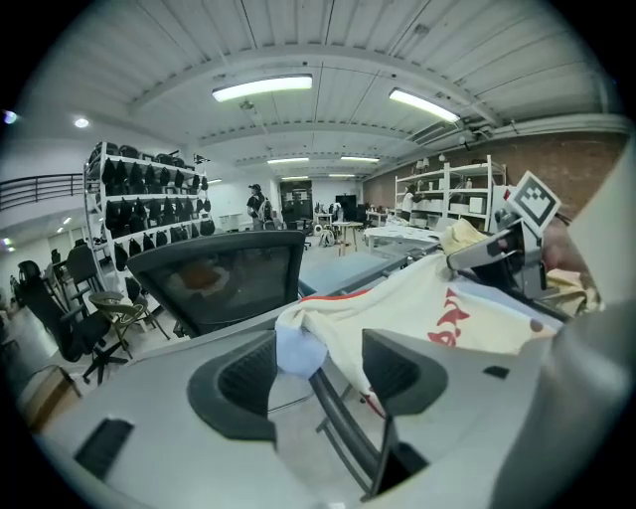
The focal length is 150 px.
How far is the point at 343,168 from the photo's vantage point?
4.82 meters

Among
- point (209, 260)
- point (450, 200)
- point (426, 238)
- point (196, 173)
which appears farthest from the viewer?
point (450, 200)

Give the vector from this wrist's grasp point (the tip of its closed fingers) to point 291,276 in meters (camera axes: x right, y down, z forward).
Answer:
(-0.102, 0.017, 0.376)

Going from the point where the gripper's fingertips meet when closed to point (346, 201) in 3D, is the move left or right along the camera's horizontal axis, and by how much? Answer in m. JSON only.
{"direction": "right", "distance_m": 0.972}

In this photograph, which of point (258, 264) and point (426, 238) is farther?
point (426, 238)

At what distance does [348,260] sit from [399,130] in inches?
153.36

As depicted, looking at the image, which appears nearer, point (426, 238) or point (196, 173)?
point (426, 238)

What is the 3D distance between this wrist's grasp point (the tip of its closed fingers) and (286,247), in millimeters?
309

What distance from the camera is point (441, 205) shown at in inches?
103.41

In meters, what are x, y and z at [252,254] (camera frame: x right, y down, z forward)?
(-0.170, -0.004, 0.358)

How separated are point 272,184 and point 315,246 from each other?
2527mm

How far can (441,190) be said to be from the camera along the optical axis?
2546mm

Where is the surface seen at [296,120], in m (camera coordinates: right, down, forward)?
(-0.499, -2.858, 2.510)

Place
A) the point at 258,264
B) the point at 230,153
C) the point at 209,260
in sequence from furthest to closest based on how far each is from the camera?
the point at 230,153 > the point at 258,264 > the point at 209,260

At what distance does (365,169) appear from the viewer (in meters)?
4.87

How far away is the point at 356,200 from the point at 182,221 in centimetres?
527.5

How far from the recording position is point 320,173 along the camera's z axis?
15.912 feet

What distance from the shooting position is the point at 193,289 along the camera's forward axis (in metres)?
0.34

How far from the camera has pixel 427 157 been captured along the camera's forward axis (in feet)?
10.81

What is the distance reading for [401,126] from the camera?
2.53m

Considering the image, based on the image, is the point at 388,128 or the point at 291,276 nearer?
the point at 291,276

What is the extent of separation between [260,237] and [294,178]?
5294 millimetres

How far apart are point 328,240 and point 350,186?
8.739 feet

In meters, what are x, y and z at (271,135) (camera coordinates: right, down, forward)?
(-1.094, -2.716, 2.760)

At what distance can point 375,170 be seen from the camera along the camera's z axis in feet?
16.23

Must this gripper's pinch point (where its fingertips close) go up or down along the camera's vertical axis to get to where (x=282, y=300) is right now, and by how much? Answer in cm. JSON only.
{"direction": "down", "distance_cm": 11.8}

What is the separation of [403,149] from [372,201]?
2247mm
